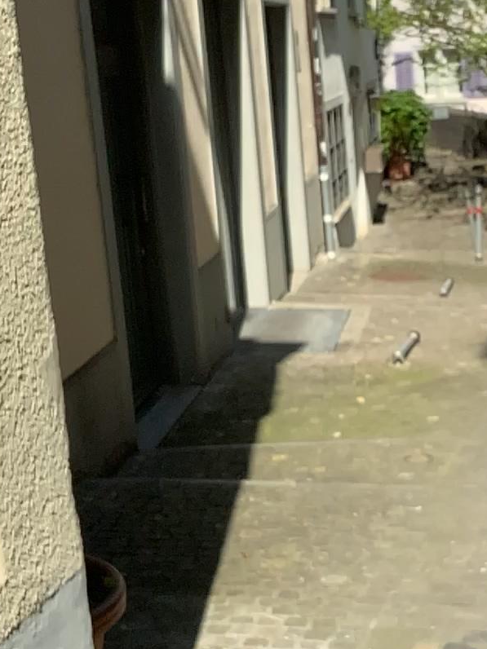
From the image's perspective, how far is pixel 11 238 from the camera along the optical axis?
2209 millimetres

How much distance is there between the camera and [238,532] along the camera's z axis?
5.00 meters

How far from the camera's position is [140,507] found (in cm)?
500

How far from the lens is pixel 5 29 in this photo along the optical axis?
2156mm

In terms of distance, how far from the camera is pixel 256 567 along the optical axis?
4.55 meters

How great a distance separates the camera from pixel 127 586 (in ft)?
13.7

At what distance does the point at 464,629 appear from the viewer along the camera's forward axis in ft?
12.6
